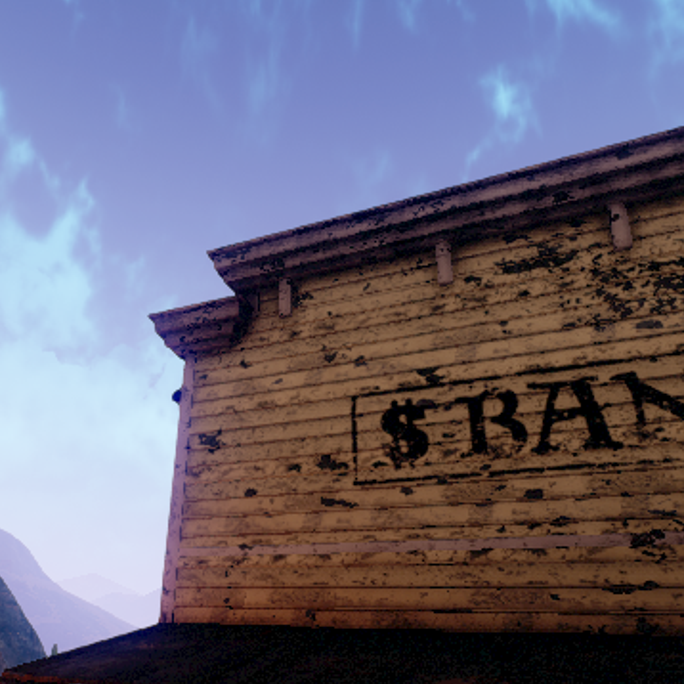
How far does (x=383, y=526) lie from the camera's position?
614 cm

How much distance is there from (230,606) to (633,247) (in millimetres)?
5500

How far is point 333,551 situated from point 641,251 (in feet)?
14.0

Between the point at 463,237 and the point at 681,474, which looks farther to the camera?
the point at 463,237

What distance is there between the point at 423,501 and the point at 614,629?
6.17 ft

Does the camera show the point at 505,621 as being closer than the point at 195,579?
Yes

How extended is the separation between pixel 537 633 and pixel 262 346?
4294 millimetres

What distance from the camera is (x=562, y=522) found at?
18.9ft

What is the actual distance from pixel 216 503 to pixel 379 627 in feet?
7.50

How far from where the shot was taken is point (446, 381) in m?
6.70

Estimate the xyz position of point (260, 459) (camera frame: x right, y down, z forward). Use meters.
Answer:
(-0.95, 1.37, 6.89)

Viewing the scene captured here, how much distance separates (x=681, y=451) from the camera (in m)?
5.79

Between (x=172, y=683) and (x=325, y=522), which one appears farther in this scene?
(x=325, y=522)

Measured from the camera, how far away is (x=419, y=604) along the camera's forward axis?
224 inches

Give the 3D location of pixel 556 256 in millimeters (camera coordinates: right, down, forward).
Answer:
(2168, -829, 7011)

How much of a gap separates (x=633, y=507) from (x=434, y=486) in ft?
5.51

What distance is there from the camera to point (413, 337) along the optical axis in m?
7.08

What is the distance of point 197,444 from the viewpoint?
7231mm

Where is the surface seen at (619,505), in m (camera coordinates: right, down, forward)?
(2.39, 1.47, 5.70)

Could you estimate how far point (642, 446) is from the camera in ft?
19.3

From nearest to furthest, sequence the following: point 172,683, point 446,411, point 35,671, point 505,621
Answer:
point 172,683 → point 35,671 → point 505,621 → point 446,411

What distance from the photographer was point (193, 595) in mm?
6335

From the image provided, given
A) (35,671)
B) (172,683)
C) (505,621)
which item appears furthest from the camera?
(505,621)
